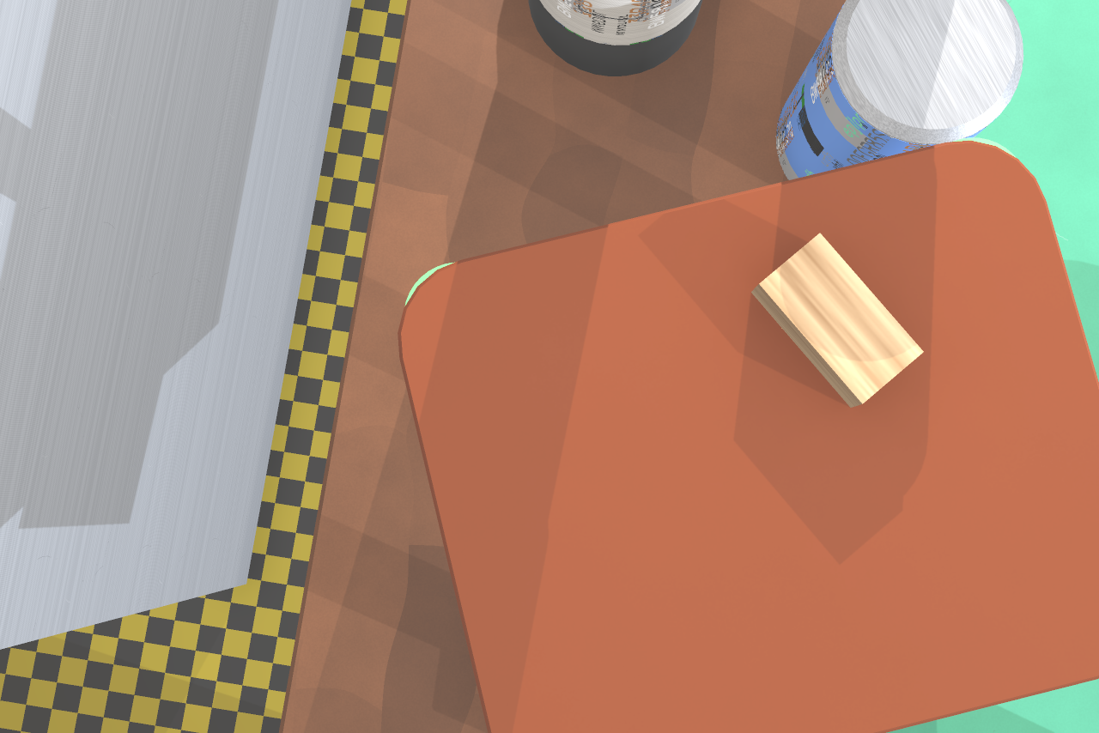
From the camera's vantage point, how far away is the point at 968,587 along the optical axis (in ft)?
1.16

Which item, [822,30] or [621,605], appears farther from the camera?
[822,30]

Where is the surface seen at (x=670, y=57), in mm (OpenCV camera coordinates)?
(53, -135, 581)

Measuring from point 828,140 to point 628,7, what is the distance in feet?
0.29

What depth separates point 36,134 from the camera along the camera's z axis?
683 millimetres

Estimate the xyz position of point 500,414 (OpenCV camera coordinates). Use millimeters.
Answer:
(-13, 13, 357)

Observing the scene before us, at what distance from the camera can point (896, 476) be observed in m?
0.35

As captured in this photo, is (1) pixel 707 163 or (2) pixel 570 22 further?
(1) pixel 707 163

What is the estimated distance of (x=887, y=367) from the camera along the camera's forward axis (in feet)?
1.13

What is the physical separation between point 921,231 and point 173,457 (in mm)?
771

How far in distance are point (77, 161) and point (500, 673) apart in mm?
504

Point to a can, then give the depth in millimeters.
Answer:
[900,81], 454 millimeters

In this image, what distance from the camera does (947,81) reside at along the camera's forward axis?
1.489 ft

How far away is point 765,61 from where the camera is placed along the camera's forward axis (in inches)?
22.87

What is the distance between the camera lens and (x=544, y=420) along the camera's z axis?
357 millimetres

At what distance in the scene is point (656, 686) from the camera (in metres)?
0.35

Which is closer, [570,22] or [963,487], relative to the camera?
[963,487]

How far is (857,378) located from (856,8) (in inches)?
6.71
